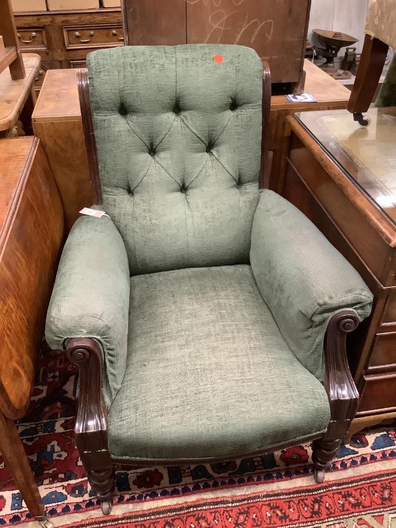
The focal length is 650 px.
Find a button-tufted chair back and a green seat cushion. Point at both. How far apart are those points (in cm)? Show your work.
Button-tufted chair back: at (179, 150), depth ~ 172.8 cm
Green seat cushion: at (208, 372), depth ~ 150.3 cm
Difference in the image plane ~ 55.5 cm
Depth difference = 172.8 - 150.3 = 22.5 cm
Straight-line distance = sqrt(difference in the image plane**2 + depth difference**2) = sqrt(55.5**2 + 22.5**2) = 59.9 cm
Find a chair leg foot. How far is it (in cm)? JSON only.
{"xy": [324, 456], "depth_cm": 164.3}
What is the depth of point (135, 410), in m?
1.445
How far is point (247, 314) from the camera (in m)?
1.649
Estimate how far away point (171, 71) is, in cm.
165.2
